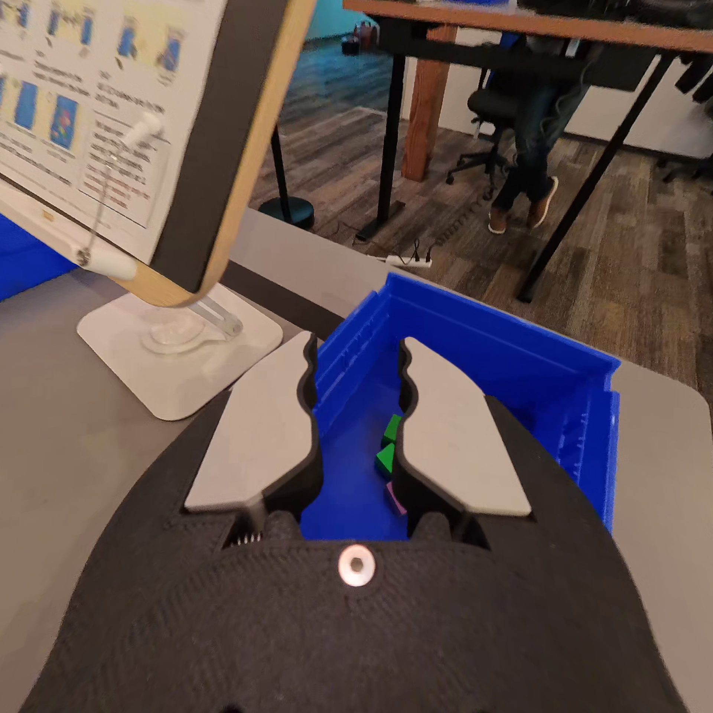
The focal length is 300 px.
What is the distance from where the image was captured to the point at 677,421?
32.6 cm

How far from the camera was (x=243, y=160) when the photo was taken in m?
0.16

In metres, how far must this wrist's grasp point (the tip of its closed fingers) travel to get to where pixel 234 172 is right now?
0.11

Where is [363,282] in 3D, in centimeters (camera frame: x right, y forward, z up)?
(1.1, 45.4, 11.2)

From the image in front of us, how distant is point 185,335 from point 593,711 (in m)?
0.41

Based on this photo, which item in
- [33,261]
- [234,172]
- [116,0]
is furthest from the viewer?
[33,261]

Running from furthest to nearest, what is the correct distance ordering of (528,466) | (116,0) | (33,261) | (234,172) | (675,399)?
1. (33,261)
2. (675,399)
3. (116,0)
4. (234,172)
5. (528,466)

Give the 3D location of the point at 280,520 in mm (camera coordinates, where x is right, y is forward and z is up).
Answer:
(-15, 60, -33)

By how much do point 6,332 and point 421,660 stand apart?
21.91 inches

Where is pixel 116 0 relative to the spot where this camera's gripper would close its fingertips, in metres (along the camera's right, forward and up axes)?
(-0.151, 0.043, 0.216)

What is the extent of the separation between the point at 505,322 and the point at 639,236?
273.3 centimetres

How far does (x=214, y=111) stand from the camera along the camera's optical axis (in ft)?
0.54

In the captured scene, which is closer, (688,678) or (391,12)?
(688,678)

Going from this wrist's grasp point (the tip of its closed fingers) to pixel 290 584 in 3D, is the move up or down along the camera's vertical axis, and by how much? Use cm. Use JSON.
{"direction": "down", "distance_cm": 4.4}

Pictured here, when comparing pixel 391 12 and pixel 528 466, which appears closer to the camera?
pixel 528 466

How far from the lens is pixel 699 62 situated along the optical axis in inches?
39.07

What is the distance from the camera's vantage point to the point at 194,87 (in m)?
0.17

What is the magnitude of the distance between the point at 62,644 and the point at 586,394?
32.0 cm

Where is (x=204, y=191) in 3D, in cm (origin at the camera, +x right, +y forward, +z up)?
(-8.7, 17.0, 9.4)

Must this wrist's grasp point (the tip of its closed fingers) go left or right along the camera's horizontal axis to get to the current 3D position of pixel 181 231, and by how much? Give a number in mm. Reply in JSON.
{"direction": "left", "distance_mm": 105}

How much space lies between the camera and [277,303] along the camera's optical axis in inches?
16.50

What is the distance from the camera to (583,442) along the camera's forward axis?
22.4 cm

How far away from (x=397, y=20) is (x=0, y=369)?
5.187 feet

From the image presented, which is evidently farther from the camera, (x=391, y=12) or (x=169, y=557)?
(x=391, y=12)

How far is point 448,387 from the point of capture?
0.316 feet

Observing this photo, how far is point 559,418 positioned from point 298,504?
0.936ft

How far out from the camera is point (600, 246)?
6.598 ft
